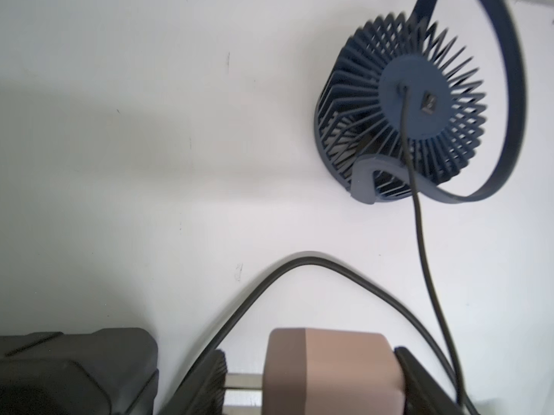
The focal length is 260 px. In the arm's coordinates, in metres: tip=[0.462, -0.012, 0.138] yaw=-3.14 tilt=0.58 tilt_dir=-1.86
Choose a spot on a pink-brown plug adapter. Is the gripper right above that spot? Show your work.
Pink-brown plug adapter: at (332, 390)
Where the gripper would land: (309, 362)
Offset right in the image: about 0.001 m
Offset up in the image: about 0.005 m (as if seen from straight overhead; perspective puts the point's pixel below the landing spot)
Image right, in the arm's axes = (cos(yaw), sin(yaw)) = (cos(-3.14), sin(-3.14)) = (-1.000, -0.002)
Image up, in the arm's axes = (-sin(yaw), cos(yaw)) = (0.002, -1.000)
Move = offset right * image right + offset up * image up = 0.001 * (-1.000, -0.002) + 0.005 * (0.002, -1.000) = (-0.001, -0.005) m
Goal = tip + move = (0.462, -0.012) + (-0.001, -0.005) = (0.461, -0.017) m
Distance to move = sqrt((-0.001)^2 + (-0.005)^2) = 0.005 m
Lined up (within 0.02 m)? 0.005 < 0.02, so yes
